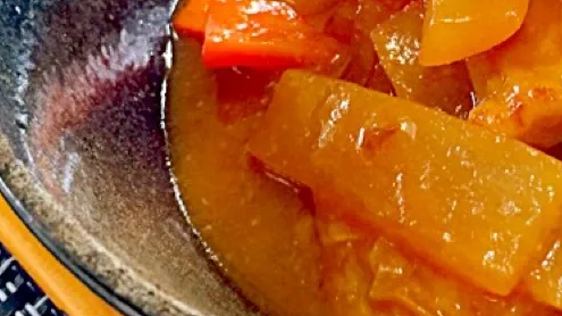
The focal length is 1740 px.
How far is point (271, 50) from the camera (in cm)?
30.8
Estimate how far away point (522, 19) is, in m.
0.288
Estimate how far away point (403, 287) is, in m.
0.277
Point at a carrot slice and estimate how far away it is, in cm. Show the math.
Location: (262, 36)
Edge pixels: (206, 26), (337, 49)
Span in the image = sqrt((337 - 206)^2 + (49 - 26)^2) = 133 px
True span: about 2.4 cm
Distance = focal length * true span / span in the image = 1740 * 2.4 / 133 = 31.4 cm
